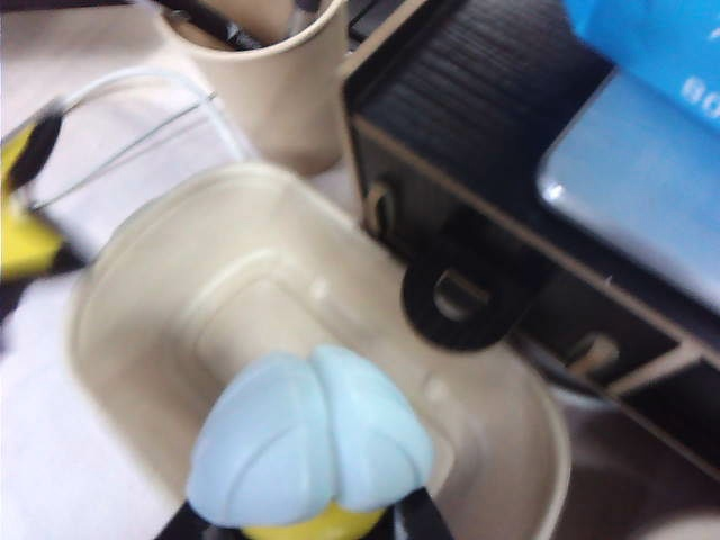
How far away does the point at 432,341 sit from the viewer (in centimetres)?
15.1

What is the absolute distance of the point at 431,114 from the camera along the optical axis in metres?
0.140

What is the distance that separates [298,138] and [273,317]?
3.36 inches

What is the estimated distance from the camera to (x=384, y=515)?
0.085m

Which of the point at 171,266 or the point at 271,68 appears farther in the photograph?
the point at 171,266

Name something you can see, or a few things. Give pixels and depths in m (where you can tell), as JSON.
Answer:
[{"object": "white cable", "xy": [137, 73]}, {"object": "bee-like doll", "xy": [309, 440], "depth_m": 0.076}]

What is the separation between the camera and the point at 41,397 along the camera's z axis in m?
0.239

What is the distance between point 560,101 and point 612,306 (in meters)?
0.055

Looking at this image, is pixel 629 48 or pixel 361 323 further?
pixel 361 323

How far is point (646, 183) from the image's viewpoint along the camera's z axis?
4.56 inches

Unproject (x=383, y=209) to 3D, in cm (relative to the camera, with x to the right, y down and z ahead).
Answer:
(0.6, -2.0, 17.7)

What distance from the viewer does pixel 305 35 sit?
183mm

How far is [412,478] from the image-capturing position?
0.271 ft

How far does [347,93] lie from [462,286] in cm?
6.8

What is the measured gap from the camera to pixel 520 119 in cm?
13.5

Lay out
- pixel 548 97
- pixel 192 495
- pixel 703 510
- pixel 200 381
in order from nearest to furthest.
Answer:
pixel 192 495
pixel 548 97
pixel 703 510
pixel 200 381

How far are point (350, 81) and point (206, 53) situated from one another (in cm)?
7.7

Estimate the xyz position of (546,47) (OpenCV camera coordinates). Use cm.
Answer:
(5.0, -6.1, 14.2)
